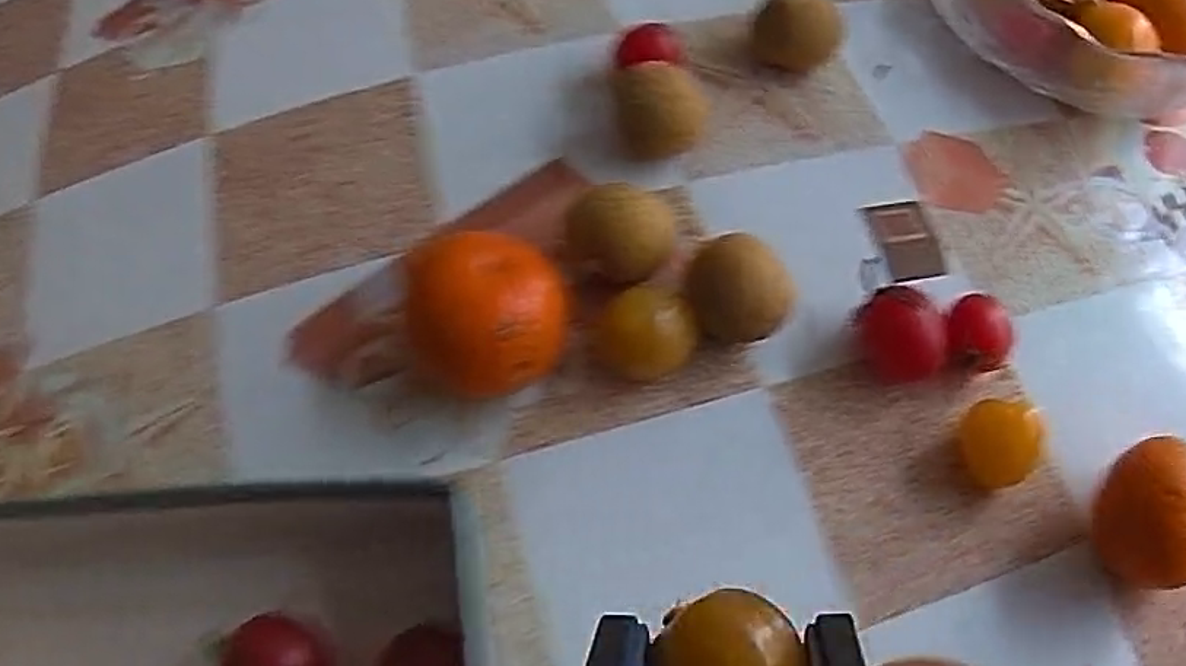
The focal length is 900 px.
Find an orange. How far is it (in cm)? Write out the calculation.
Location: (480, 293)
Edges: (485, 232), (485, 397)
Size in the image = 397 − 232 = 165 px
Real size ≈ 3.7 cm
Distance = focal length × real size ÷ size in the image = 900 × 3.7 ÷ 165 = 20.2 cm
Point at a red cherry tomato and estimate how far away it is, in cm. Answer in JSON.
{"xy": [277, 662], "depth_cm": 15.9}
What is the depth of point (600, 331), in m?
0.204
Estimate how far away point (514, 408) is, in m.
0.209
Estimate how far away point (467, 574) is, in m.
0.159
